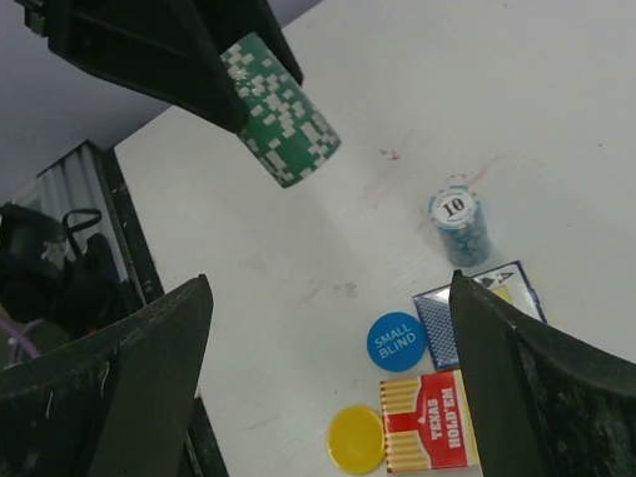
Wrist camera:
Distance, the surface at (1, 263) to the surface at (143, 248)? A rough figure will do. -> ~17 cm
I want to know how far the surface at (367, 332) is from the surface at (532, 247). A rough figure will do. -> Best guess: 16 cm.
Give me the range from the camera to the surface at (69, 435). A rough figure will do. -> Looks like 8 cm.
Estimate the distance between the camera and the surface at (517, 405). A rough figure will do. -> That's 9 cm.
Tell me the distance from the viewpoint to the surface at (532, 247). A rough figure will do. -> Approximately 40 cm.
